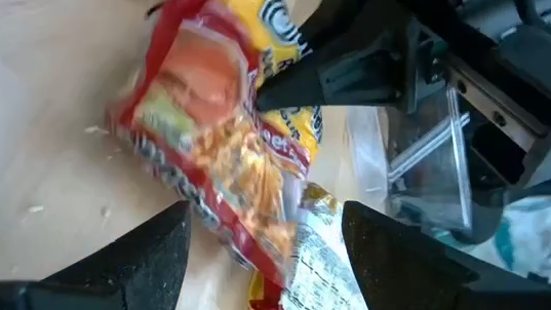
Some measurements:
how far in front of the tool tip is the packet at (222, 142), along the approach
[A] 7.3 cm
[B] 3.8 cm
-> B
lateral offset of the packet at (222, 142) from the gripper fingers?
-> Left 1.6 cm
up or down, tool frame, gripper line to the packet at (222, 142), how far
-> Up 1.3 cm
